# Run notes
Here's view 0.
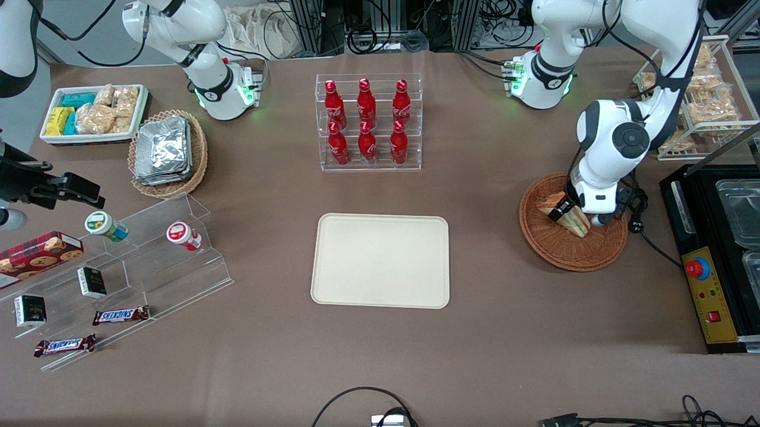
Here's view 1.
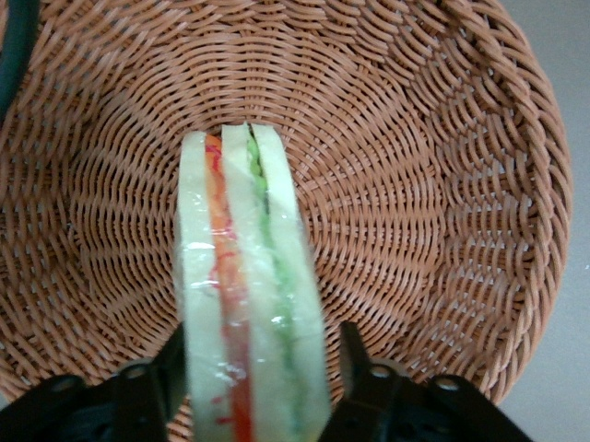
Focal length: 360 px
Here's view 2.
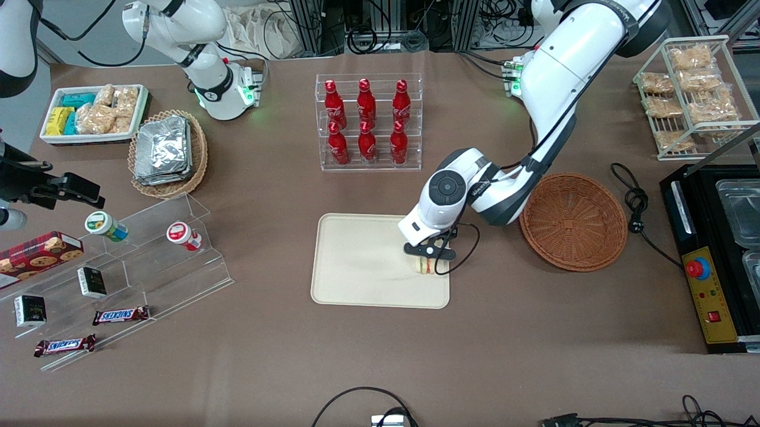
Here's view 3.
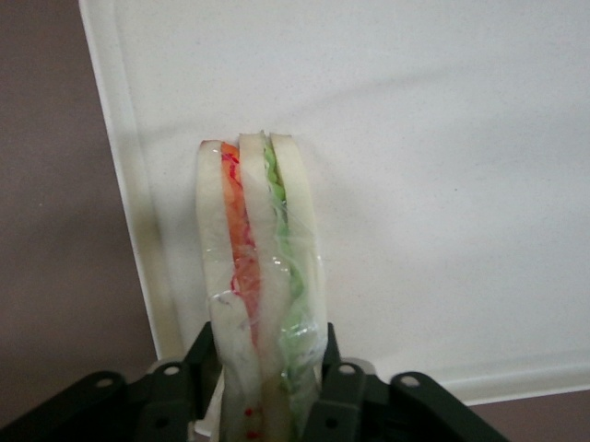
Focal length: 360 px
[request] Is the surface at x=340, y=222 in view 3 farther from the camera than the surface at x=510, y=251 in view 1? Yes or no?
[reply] yes
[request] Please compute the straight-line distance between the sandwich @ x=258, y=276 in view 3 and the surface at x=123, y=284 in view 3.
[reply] about 4.2 inches
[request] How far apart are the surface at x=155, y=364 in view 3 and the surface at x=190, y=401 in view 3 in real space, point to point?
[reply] about 1.0 inches
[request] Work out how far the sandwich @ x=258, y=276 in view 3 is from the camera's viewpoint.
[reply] about 5.4 inches
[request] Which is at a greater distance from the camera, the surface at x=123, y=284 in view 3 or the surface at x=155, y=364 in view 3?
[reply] the surface at x=123, y=284 in view 3
